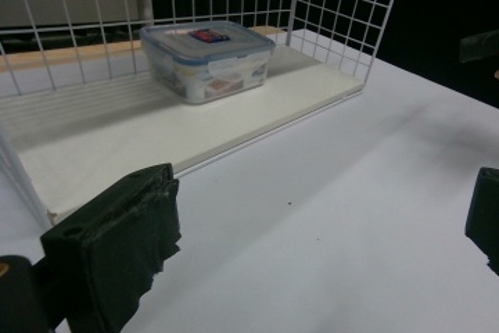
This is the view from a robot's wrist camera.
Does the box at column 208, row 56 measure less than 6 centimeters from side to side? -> no
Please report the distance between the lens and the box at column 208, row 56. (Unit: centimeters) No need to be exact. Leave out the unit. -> 28
